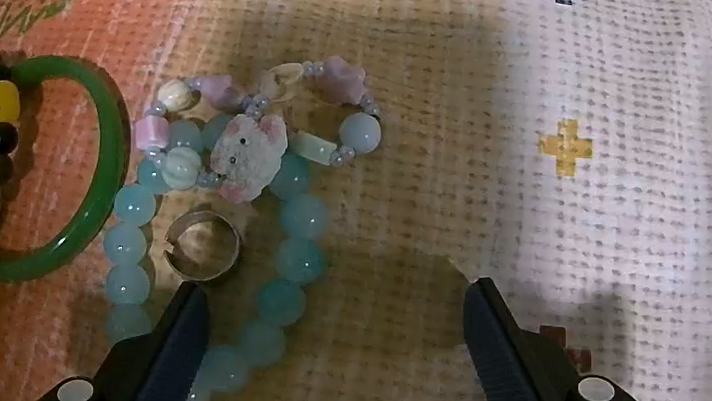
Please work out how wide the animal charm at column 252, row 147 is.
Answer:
0.7 inches
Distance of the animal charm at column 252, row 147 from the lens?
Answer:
4.6 inches
